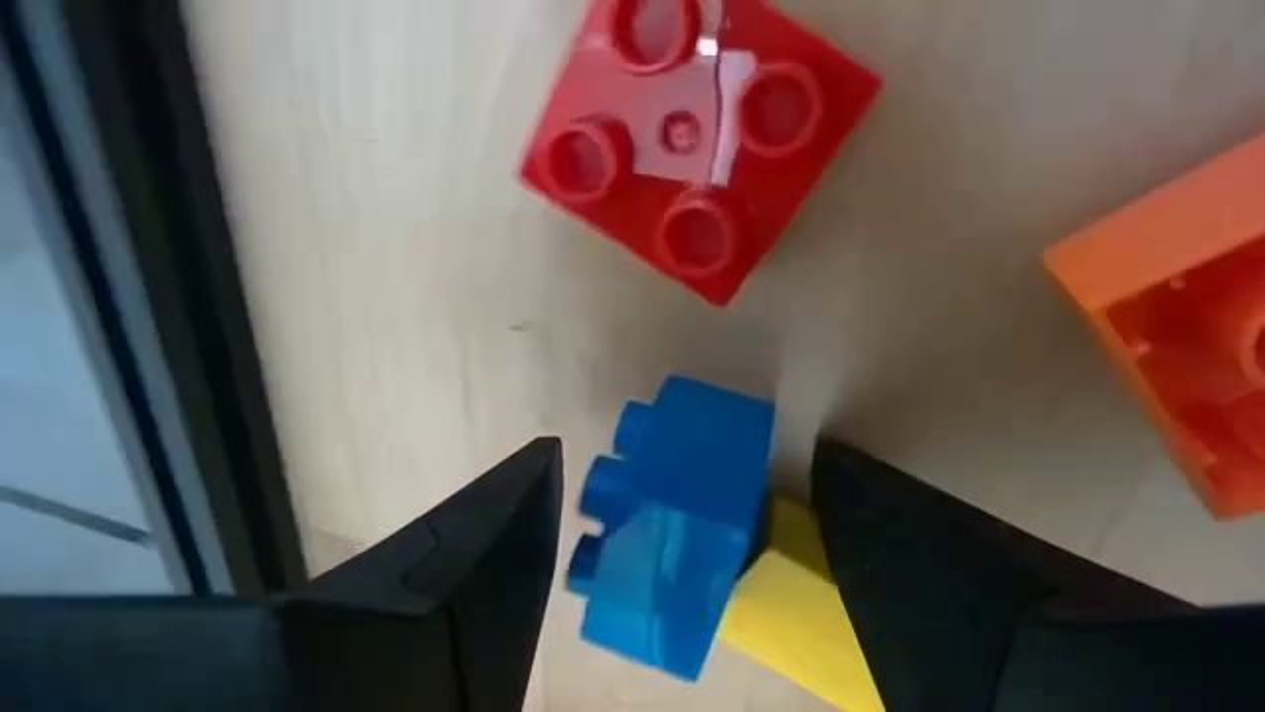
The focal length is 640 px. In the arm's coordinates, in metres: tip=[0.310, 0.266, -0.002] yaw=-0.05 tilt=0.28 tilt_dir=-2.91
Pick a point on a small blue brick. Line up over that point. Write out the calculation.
Small blue brick: at (673, 519)
Going straight down, the gripper lands at: (696, 473)
Error right in the picture ≈ 0.001 m
Error up in the picture ≈ 0.008 m (measured parallel to the ground, though from here the point appears below the landing spot)
Picture right, in the arm's axes = (cos(yaw), sin(yaw)) = (cos(-0.05), sin(-0.05)) = (0.999, -0.050)
Picture up, in the arm's axes = (-sin(yaw), cos(yaw)) = (0.050, 0.999)
Move = error right × picture right + error up × picture up = 0.001 × (0.999, -0.050) + 0.008 × (0.050, 0.999) = (0.001, 0.008) m
Goal = tip + move = (0.310, 0.266) + (0.001, 0.008) = (0.311, 0.274) m
Length of the move = √(0.001² + 0.008²) = 0.008 m
Lined up before moving (within 0.02 m)? 0.008 < 0.02, so yes
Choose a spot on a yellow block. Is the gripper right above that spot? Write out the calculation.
Yellow block: at (791, 606)
Going straight down, the gripper lands at: (696, 473)
Error right in the picture ≈ 0.018 m
Error up in the picture ≈ -0.014 m
Picture right, in the arm's axes = (cos(yaw), sin(yaw)) = (cos(-0.05), sin(-0.05)) = (0.999, -0.050)
Picture up, in the arm's axes = (-sin(yaw), cos(yaw)) = (0.050, 0.999)
Move = error right × picture right + error up × picture up = 0.018 × (0.999, -0.050) + (-0.014) × (0.050, 0.999) = (0.017, -0.015) m
Goal = tip + move = (0.310, 0.266) + (0.017, -0.015) = (0.327, 0.251) m
Length of the move = √(0.017² + (-0.015)²) = 0.023 m
Lined up (within 0.02 m)? 0.023 ≥ 0.02, so no
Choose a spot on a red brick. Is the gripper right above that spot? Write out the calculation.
Red brick: at (698, 121)
Going straight down, the gripper lands at: (696, 473)
Error right in the picture ≈ 0.000 m
Error up in the picture ≈ 0.058 m
Picture right, in the arm's axes = (cos(yaw), sin(yaw)) = (cos(-0.05), sin(-0.05)) = (0.999, -0.050)
Picture up, in the arm's axes = (-sin(yaw), cos(yaw)) = (0.050, 0.999)
Move = error right × picture right + error up × picture up = 0.000 × (0.999, -0.050) + 0.058 × (0.050, 0.999) = (0.003, 0.058) m
Goal = tip + move = (0.310, 0.266) + (0.003, 0.058) = (0.313, 0.324) m
Length of the move = √(0.003² + 0.058²) = 0.058 m
Lined up (within 0.02 m)? 0.058 ≥ 0.02, so no
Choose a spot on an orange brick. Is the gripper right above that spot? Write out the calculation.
Orange brick: at (1175, 307)
Going straight down, the gripper lands at: (696, 473)
Error right in the picture ≈ 0.051 m
Error up in the picture ≈ 0.042 m
Picture right, in the arm's axes = (cos(yaw), sin(yaw)) = (cos(-0.05), sin(-0.05)) = (0.999, -0.050)
Picture up, in the arm's axes = (-sin(yaw), cos(yaw)) = (0.050, 0.999)
Move = error right × picture right + error up × picture up = 0.051 × (0.999, -0.050) + 0.042 × (0.050, 0.999) = (0.053, 0.039) m
Goal = tip + move = (0.310, 0.266) + (0.053, 0.039) = (0.363, 0.305) m
Length of the move = √(0.053² + 0.039²) = 0.066 m
Lined up (within 0.02 m)? 0.066 ≥ 0.02, so no
